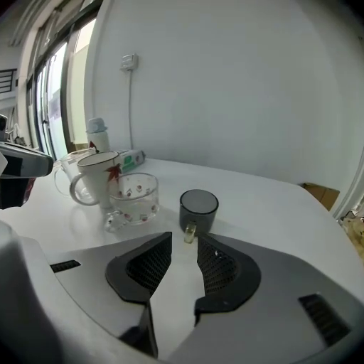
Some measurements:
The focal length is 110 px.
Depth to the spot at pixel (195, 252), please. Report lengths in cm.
I'd estimate 12.8 cm.

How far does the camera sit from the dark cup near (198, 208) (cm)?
I'd estimate 13.2 cm.

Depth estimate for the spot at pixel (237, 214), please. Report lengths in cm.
I'd say 19.3 cm.

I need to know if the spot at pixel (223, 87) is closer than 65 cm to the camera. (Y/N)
Y.

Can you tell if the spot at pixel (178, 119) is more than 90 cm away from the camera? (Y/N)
N.

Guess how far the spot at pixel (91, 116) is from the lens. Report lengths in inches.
It's roughly 19.4 in from the lens.

